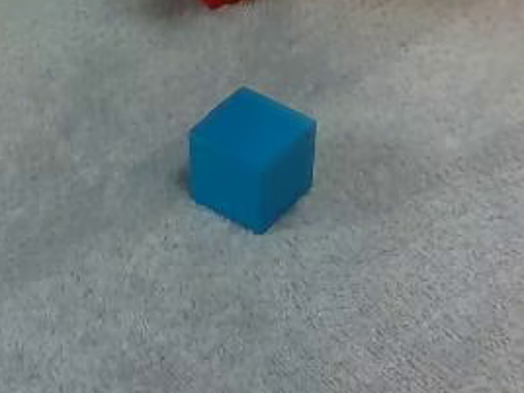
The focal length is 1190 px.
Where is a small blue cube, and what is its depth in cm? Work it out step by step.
Position in the image: (251, 149)
Opposite edges: (223, 213), (278, 103)
Span in the image = √((278 − 223)² + (213 − 103)²) = 123 px
Real span ≈ 5.2 cm
Depth = focal length × real span / span in the image = 1190 × 5.2 / 123 = 50.3 cm
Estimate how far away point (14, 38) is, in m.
0.606
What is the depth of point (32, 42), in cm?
60.2
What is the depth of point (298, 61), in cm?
57.5
